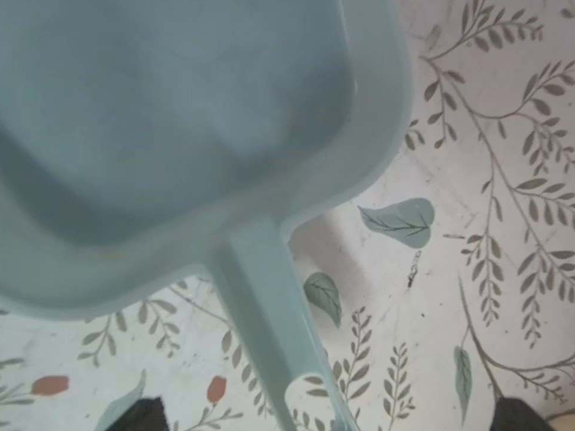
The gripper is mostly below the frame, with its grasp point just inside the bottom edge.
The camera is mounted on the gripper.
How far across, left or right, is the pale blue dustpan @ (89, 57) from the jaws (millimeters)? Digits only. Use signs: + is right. -63
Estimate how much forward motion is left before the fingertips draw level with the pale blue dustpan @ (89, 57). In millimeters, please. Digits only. 51
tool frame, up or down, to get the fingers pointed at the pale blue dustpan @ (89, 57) up
